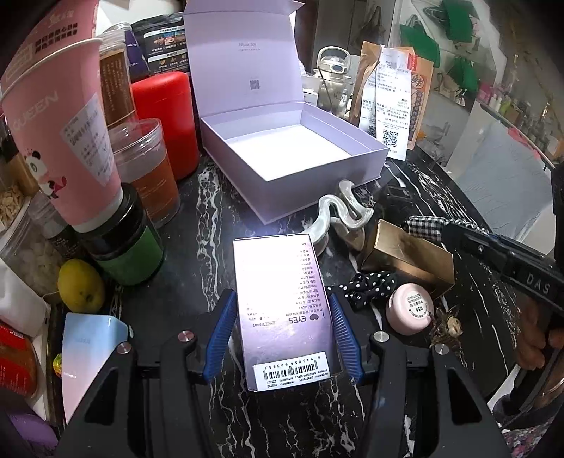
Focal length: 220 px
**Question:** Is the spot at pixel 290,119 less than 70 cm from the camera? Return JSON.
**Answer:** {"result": true}

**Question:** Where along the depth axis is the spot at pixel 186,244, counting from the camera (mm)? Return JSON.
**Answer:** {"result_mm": 217}

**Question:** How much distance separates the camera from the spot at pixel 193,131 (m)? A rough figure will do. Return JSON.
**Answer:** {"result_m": 0.26}

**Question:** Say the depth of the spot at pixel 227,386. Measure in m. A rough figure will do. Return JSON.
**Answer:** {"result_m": 0.14}

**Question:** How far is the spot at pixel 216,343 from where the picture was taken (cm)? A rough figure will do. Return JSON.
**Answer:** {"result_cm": 8}

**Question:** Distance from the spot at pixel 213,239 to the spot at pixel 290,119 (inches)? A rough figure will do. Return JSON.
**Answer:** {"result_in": 13}

